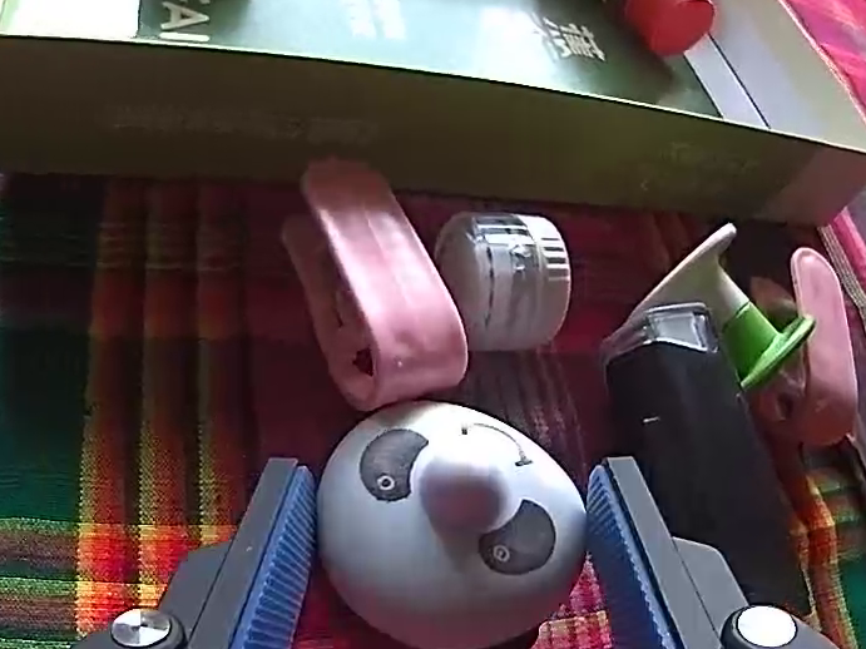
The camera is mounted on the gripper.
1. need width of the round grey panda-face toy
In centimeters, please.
4.3 centimeters
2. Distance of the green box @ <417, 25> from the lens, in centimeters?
21.8 centimeters
